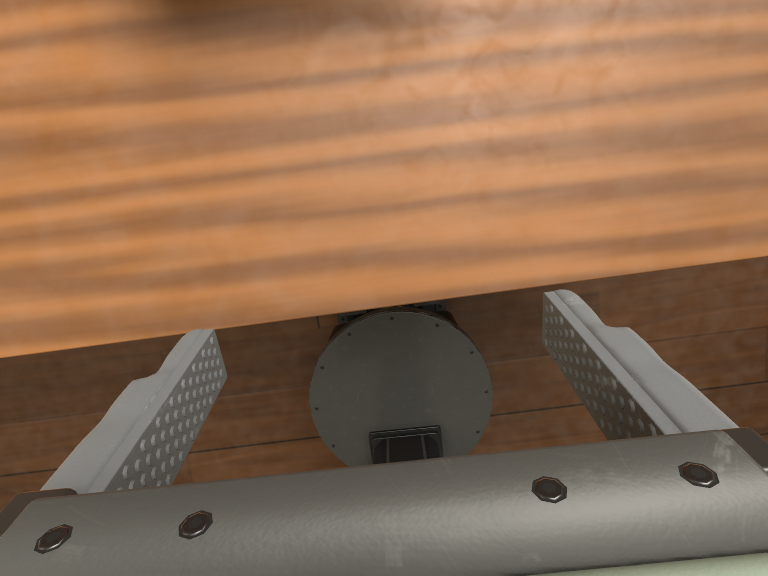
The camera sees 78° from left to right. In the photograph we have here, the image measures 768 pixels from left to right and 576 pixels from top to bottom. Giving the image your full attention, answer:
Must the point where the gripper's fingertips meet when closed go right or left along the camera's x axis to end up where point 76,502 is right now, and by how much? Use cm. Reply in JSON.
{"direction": "left", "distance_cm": 4.7}

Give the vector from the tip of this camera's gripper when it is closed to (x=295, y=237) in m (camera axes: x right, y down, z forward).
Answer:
(-0.084, -0.065, 0.290)

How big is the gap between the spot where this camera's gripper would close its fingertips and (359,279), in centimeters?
30.0

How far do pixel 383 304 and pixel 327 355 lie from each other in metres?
0.609

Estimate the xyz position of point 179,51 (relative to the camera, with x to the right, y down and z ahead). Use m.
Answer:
(-0.182, -0.210, 0.419)

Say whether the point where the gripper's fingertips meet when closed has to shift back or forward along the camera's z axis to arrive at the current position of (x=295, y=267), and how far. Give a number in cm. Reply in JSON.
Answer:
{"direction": "forward", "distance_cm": 29.6}

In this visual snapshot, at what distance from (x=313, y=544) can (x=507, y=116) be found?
43.0 centimetres

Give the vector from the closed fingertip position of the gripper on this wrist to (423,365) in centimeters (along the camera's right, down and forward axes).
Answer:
(8.9, 15.6, 88.7)

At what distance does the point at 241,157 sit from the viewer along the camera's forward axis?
1.436ft

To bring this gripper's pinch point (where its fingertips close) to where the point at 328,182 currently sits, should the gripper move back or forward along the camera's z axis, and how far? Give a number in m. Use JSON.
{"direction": "forward", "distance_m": 0.279}

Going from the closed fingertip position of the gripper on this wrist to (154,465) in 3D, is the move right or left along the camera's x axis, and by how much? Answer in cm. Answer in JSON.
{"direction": "left", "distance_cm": 5.4}

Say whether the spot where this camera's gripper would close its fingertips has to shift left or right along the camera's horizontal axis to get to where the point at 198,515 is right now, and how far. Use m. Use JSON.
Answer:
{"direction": "left", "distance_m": 0.026}

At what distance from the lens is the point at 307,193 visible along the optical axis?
444 millimetres

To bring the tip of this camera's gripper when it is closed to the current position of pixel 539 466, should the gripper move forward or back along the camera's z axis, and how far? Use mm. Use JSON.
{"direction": "back", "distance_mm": 93}

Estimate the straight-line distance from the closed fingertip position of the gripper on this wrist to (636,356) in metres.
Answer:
0.079

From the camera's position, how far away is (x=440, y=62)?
1.376 ft

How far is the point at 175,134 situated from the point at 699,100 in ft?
1.562

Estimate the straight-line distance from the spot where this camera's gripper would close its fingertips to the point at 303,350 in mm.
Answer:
1166

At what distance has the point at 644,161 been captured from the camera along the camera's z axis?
0.436 meters

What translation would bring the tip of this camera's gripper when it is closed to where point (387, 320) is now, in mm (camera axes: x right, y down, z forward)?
(9, 54, 866)
